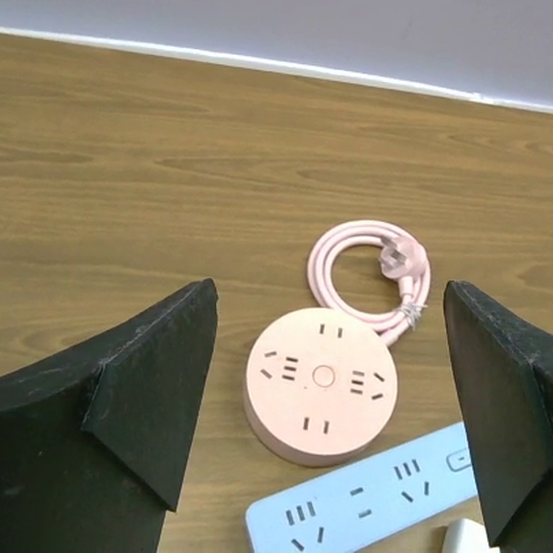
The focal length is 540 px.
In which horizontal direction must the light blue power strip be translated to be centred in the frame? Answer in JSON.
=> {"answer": "left"}
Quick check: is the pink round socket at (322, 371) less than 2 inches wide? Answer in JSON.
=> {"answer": false}
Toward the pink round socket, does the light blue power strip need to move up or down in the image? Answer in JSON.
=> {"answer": "up"}
